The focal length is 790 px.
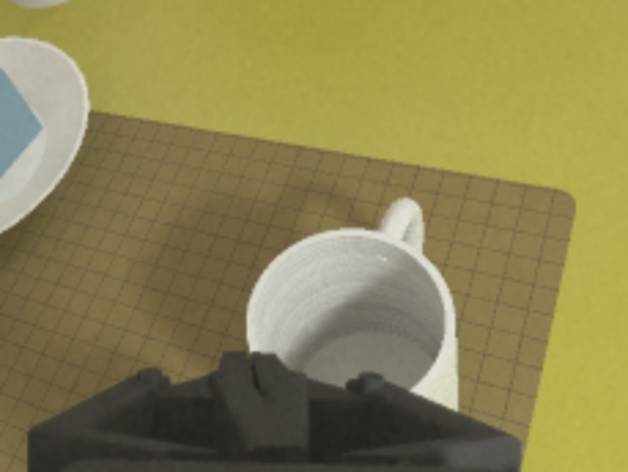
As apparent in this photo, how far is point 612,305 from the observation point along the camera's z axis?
0.387 metres

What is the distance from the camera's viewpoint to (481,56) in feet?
1.545

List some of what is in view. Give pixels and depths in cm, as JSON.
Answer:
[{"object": "mug", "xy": [360, 308], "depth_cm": 36.8}]

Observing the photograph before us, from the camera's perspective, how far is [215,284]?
0.419 m

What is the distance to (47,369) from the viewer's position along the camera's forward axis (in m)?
0.407

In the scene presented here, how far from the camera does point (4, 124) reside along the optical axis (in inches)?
18.08

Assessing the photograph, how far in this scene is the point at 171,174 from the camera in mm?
460
